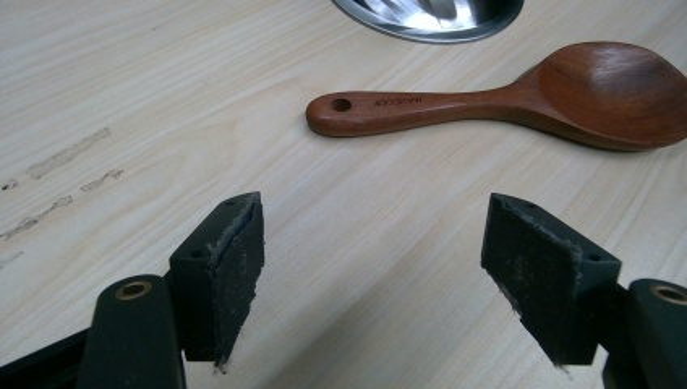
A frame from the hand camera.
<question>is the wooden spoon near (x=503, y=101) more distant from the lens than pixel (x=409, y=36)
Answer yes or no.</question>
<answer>no</answer>
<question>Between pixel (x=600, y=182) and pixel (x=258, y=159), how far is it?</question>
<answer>Around 17.3 cm, point to point.</answer>
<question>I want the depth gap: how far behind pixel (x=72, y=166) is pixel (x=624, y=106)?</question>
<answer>Pixel (x=624, y=106) is 3.2 cm farther back.</answer>
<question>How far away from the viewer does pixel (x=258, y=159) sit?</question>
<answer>About 17.2 cm from the camera.</answer>
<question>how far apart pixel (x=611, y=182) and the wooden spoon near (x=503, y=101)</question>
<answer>Roughly 6.9 cm in a straight line.</answer>
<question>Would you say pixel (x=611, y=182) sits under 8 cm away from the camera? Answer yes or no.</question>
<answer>no</answer>
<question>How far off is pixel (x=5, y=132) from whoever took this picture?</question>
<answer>Its depth is about 17.1 cm.</answer>
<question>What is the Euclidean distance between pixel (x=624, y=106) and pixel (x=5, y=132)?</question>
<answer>About 32.4 cm.</answer>
